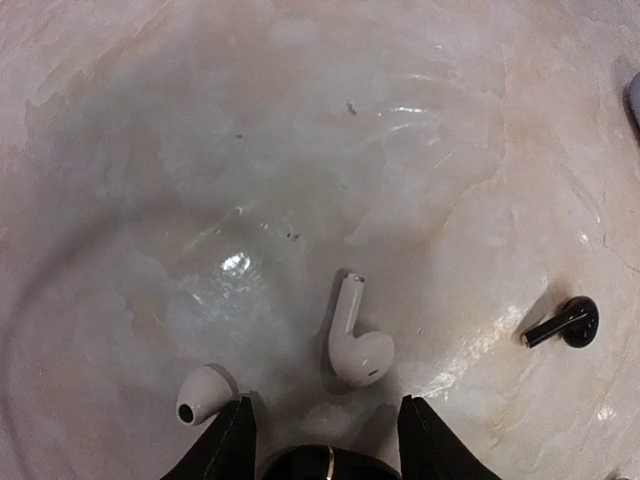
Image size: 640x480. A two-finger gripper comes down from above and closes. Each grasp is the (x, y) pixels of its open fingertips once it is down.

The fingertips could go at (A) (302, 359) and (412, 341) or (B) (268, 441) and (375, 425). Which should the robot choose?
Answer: A

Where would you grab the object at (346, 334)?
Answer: [[304, 344], [410, 354]]

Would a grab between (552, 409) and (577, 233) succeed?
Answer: Yes

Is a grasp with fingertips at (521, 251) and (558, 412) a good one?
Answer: Yes

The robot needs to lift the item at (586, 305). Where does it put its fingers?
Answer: [[552, 379], [567, 263]]

